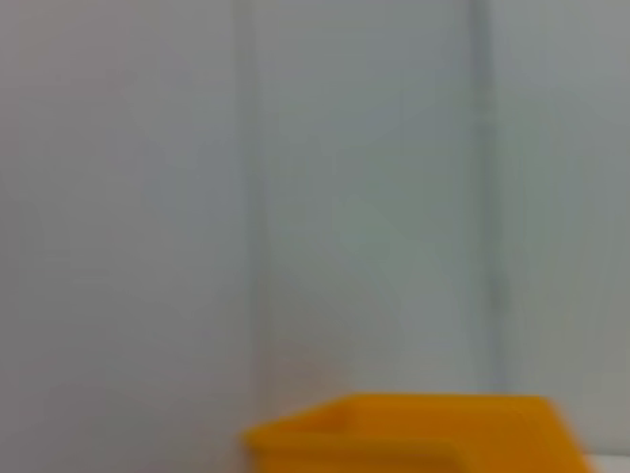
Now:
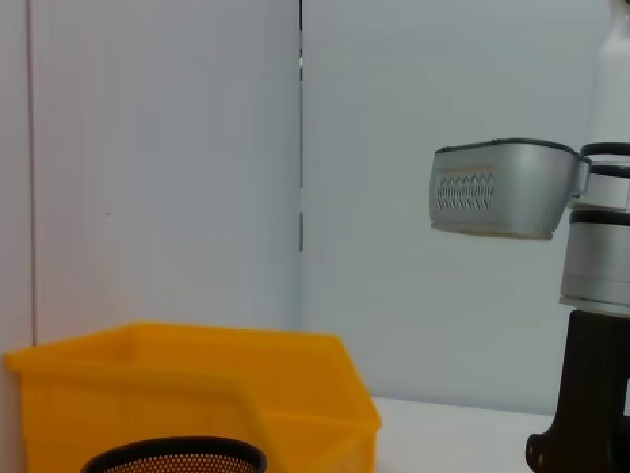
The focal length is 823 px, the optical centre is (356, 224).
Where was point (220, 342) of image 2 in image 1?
[430, 408]
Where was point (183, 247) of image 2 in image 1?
[385, 318]
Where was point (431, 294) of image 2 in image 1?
out of view
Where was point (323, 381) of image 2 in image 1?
[535, 442]
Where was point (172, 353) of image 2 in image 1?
[387, 421]
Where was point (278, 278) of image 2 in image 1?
[477, 339]
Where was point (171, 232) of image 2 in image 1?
[373, 306]
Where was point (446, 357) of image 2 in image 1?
out of view
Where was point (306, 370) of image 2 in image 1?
[518, 432]
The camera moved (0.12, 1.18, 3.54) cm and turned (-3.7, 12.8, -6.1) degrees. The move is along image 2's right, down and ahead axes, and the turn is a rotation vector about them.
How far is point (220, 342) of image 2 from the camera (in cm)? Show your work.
Match in image 1: (430, 408)
Lens distortion: small
With the camera's turn undone = (430, 408) rotated by (3.7, -12.8, 6.1) degrees = (229, 351)
Shift in x = 229 - 220 = 9 px, too small to triangulate
Depth by eye ≈ 63.2 cm
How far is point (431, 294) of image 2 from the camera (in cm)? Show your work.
Match in image 1: out of view, so can't triangulate
Depth by eye ≈ 88.6 cm
